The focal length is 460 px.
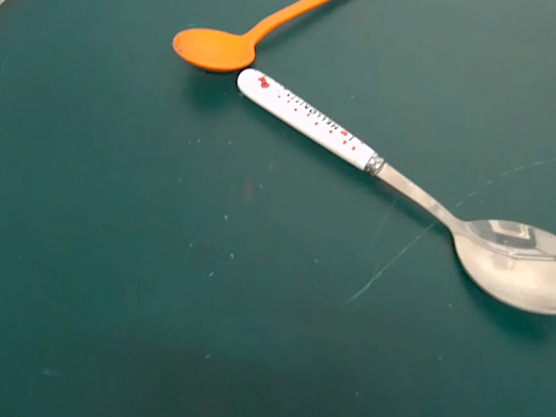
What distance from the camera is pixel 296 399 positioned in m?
0.155

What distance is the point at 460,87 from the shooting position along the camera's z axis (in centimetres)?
24.5

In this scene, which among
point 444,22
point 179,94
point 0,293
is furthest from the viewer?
point 444,22

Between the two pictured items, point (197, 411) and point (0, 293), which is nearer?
point (197, 411)

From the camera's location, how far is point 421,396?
0.154m

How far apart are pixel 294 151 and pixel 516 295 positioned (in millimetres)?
110

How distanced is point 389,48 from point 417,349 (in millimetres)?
167

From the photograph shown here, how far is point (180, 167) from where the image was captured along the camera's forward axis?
215mm

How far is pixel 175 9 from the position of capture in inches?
11.53

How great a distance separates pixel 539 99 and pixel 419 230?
108mm

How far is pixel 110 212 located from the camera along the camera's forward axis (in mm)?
202

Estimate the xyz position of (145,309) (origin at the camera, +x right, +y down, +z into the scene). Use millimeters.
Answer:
(-50, 36, 175)

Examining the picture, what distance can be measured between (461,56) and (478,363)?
0.167 m

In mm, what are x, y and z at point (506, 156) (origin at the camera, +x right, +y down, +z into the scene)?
(108, -23, 216)

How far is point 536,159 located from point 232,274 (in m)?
0.150

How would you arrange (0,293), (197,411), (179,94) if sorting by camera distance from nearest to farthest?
(197,411), (0,293), (179,94)

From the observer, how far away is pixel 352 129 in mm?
227

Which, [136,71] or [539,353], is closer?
[539,353]

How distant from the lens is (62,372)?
0.162 metres

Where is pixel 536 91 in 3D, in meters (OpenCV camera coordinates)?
(0.137, -0.058, 0.242)

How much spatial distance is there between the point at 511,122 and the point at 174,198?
0.168 m

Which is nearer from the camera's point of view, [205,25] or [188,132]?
[188,132]

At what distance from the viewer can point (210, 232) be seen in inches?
7.64
